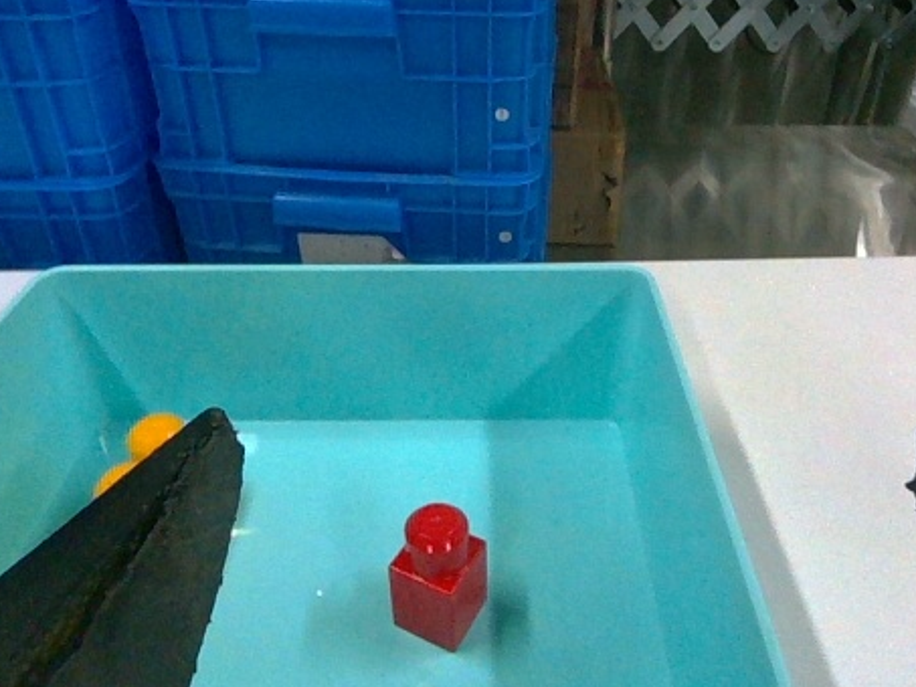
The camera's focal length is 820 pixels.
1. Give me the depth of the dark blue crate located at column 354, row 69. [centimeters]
60.6 cm.
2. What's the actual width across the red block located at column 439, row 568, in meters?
0.041 m.
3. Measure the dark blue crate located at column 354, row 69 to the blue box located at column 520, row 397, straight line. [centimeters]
29.0 cm.
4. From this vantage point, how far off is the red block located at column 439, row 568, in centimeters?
32.5 cm.
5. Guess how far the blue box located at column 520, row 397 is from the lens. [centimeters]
45.2 cm.
